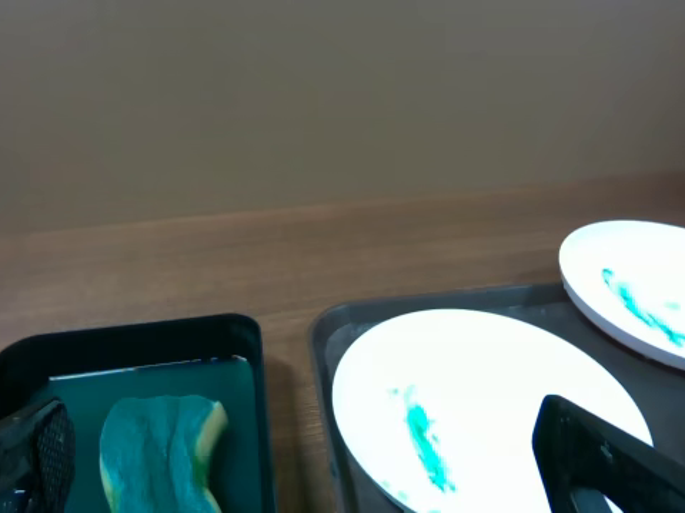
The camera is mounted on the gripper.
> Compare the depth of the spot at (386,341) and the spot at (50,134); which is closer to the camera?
spot at (386,341)
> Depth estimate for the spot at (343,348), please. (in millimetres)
370
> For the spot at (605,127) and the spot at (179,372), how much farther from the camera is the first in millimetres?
325
